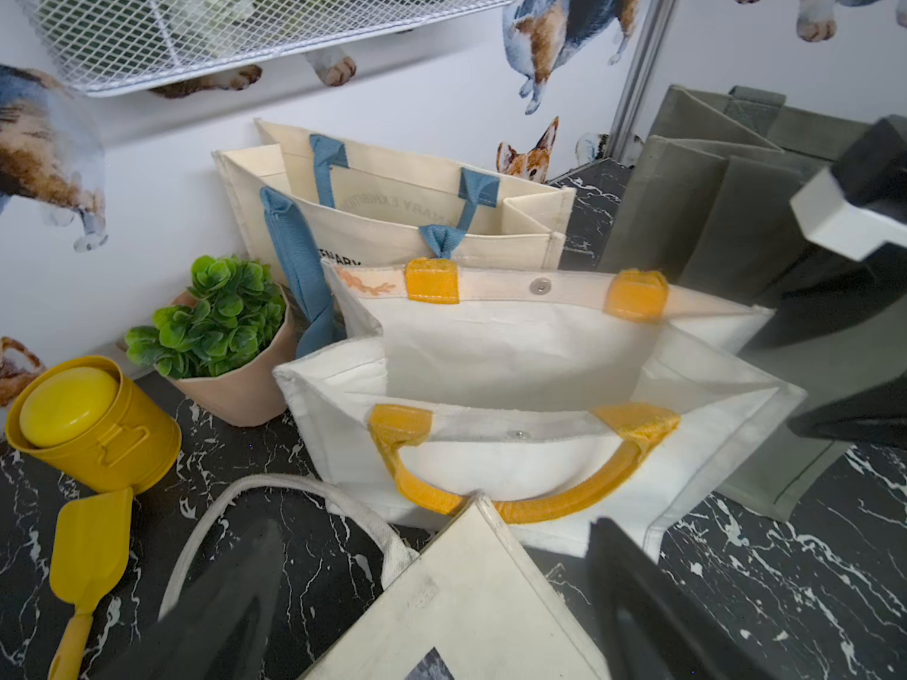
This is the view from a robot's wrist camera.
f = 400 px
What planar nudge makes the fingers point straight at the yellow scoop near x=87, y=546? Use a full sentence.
The in-plane displacement between the gripper axis and the yellow scoop near x=87, y=546 amounts to 322 mm to the left and 255 mm down.
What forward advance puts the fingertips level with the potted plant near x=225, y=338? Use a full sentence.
The gripper's remaining advance to be level with the potted plant near x=225, y=338 is 255 mm.
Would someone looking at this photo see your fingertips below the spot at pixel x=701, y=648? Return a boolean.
False.
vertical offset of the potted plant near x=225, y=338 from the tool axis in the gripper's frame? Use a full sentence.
The up/down offset of the potted plant near x=225, y=338 from the tool axis, in the gripper's own frame, is 94 mm down.
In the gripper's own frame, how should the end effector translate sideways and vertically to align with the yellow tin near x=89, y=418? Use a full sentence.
In the gripper's frame, pointing the fingers straight at the yellow tin near x=89, y=418 calls for a shift of 302 mm to the left and 143 mm down.
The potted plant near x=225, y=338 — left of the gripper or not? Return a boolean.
true
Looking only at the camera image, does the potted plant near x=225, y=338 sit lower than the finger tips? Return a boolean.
False.
